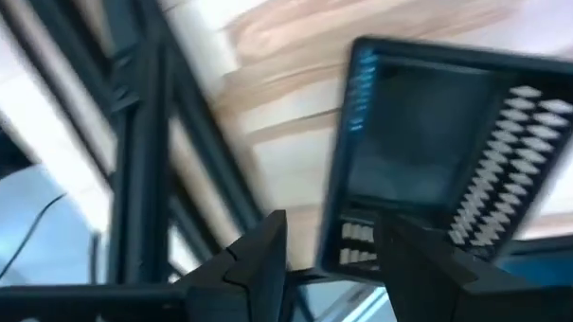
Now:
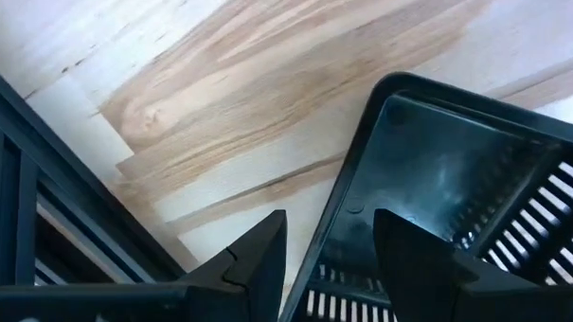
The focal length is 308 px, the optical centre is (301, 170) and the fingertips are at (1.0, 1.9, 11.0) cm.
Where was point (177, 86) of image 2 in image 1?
[292, 17]
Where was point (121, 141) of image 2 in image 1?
[234, 56]
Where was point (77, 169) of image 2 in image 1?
[194, 76]
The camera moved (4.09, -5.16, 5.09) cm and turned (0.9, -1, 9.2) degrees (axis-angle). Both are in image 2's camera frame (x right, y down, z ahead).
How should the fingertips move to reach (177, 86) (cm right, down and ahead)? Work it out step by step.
In image 1: (292, 17)
Lens distortion: small
Without the rotation = (292, 17) rotated by (-0.9, 1, -9.2) degrees = (274, 26)
Disparity in x = 274 - 177 = 97 px
Pixels from centre = 274 - 301 = -27 px
Depth = (focal length * move right - pixels from centre * move ahead) / disparity = (308 * 4.09 - (-27) * 5.09) / 97 = (1259.72 - (-137.43)) / 97 = 1397.15 / 97 = 14.4 cm
Right of the camera = (x - centre x) * depth / focal length = (177 - 301) * 14.4 / 308 = -5.8 cm
Down from the camera = (y - centre y) * depth / focal length = (86 - 170) * 14.4 / 308 = -3.9 cm
From the fingertips = (right, down, depth) - fingertips = (-5.8, -3.9, 14.4) - (1.0, 1.9, 11.0) = (-6.8, -5.8, 3.4) cm
Is that point where the fingertips would close? no
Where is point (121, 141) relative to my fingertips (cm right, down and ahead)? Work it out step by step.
In image 1: (234, 56)
Lens distortion: small
Without the rotation = (234, 56) rotated by (-0.9, 1, -9.2) degrees = (223, 74)
Disparity in x = 223 - 121 = 102 px
Pixels from centre = 223 - 301 = -78 px
Depth = (focal length * move right - pixels from centre * move ahead) / disparity = (308 * 4.09 - (-78) * 5.09) / 102 = (1259.72 - (-397.02)) / 102 = 1656.74 / 102 = 16.2 cm
Right of the camera = (x - centre x) * depth / focal length = (121 - 301) * 16.2 / 308 = -9.5 cm
Down from the camera = (y - centre y) * depth / focal length = (141 - 170) * 16.2 / 308 = -1.5 cm
From the fingertips = (right, down, depth) - fingertips = (-9.5, -1.5, 16.2) - (1.0, 1.9, 11.0) = (-10.5, -3.4, 5.2) cm
Is that point where the fingertips would close? no
